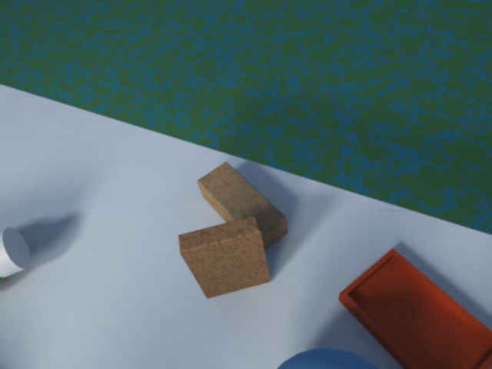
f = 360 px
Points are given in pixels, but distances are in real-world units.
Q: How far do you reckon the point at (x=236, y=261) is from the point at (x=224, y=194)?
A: 6.2cm
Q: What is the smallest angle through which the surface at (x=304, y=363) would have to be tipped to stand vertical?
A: 40 deg
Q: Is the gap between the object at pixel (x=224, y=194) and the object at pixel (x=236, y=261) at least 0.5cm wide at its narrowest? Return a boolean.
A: true
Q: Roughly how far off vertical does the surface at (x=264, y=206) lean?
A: 90 deg
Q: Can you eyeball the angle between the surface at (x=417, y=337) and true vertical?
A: 90 deg
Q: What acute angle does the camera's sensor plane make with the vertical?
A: 51 deg
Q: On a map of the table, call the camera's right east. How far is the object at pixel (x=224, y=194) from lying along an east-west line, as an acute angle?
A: 52 deg
